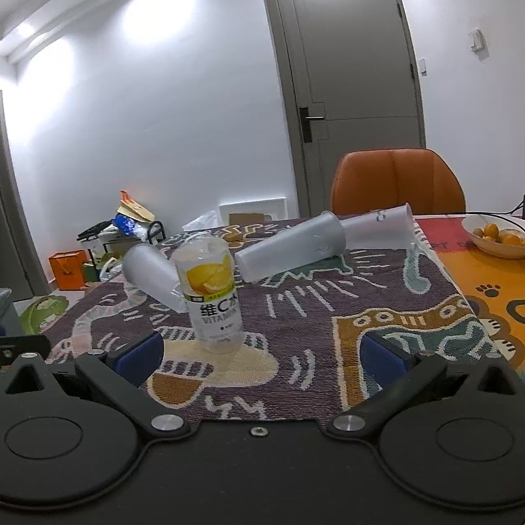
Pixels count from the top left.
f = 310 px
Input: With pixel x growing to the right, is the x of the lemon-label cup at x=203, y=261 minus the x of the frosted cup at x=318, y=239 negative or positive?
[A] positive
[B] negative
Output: B
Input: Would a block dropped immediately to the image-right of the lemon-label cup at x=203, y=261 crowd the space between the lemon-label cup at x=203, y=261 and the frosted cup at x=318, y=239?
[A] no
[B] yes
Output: B
